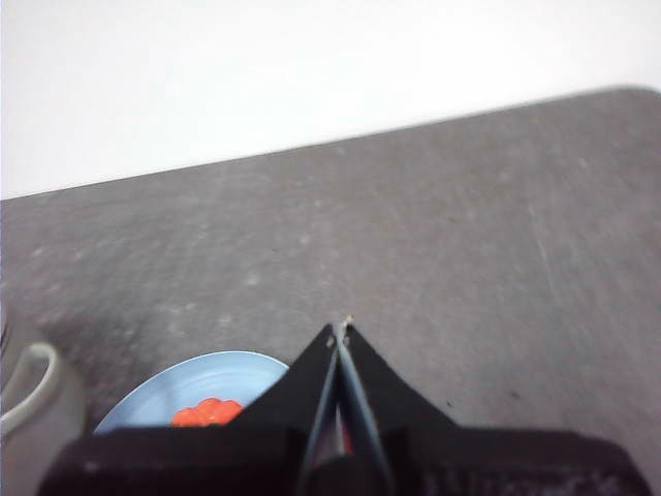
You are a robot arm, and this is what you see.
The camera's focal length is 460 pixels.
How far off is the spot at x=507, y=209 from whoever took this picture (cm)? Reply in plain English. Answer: I'd say 56.3 centimetres.
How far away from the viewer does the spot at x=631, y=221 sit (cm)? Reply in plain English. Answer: The spot at x=631, y=221 sits about 50.3 centimetres away.
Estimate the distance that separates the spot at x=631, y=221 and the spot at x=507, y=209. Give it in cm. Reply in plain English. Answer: My estimate is 12.7 centimetres.
